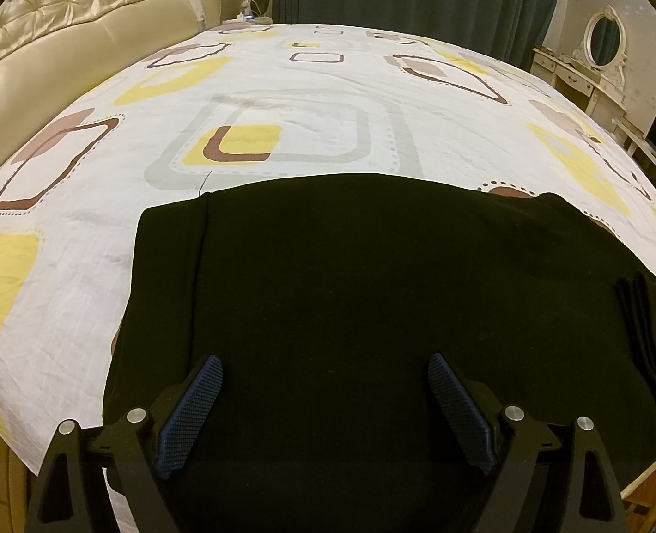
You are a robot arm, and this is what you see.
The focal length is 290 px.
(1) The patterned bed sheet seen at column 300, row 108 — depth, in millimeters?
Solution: 285 millimeters
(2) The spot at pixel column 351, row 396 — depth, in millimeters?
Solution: 97 millimeters
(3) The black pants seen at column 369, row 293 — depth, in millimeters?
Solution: 121 millimeters
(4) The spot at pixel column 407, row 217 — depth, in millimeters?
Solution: 144 millimeters
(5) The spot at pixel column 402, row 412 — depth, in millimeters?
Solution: 93 millimeters
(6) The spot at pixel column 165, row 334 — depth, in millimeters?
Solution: 105 millimeters
